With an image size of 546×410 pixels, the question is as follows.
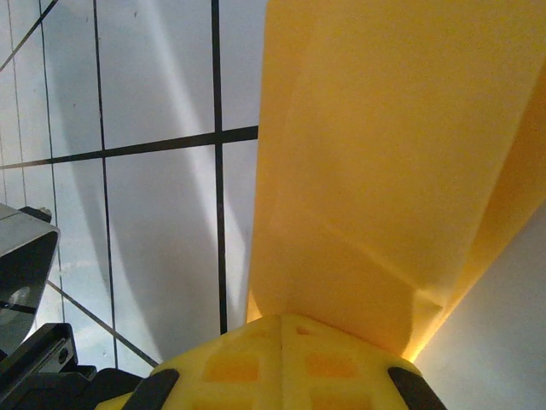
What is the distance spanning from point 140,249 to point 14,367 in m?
0.061

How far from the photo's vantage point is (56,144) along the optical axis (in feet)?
0.775

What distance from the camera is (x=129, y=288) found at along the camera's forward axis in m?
0.170

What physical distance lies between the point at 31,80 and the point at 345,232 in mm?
308

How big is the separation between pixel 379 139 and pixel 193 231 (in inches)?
3.20

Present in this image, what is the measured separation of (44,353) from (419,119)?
0.154 metres

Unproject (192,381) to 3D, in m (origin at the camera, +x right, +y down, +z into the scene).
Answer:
(-0.014, 0.031, 0.060)

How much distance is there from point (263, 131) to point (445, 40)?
0.047m

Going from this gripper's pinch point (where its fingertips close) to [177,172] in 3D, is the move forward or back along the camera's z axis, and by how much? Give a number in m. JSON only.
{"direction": "forward", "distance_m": 0.037}

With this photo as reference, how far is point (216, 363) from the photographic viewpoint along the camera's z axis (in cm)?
6.9

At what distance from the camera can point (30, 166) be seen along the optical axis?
0.967ft

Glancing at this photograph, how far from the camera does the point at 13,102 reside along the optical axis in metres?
0.322

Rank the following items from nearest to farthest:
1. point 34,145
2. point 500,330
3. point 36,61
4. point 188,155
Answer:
point 500,330 < point 188,155 < point 36,61 < point 34,145

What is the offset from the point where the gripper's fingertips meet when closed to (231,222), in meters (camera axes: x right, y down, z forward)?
(-0.015, -0.030, 0.017)

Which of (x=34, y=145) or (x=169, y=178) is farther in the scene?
(x=34, y=145)

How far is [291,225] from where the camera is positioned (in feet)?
0.272

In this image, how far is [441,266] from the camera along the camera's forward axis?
6.3cm

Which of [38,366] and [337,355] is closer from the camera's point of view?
[337,355]

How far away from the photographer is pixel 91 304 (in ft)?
0.696

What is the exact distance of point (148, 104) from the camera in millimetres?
142

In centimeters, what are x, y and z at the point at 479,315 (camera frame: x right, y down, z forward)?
(3.9, 2.0, 6.3)

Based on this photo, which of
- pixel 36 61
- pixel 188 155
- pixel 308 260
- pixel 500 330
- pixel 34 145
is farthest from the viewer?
pixel 34 145

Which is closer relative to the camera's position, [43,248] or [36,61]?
[43,248]

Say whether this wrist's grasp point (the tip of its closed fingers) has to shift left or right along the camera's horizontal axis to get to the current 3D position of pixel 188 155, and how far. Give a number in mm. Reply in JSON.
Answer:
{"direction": "left", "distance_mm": 33}

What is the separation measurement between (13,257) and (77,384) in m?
0.054

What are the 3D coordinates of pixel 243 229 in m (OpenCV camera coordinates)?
(-0.009, 0.007, 0.106)

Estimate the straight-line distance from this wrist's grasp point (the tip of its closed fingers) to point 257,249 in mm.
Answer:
24
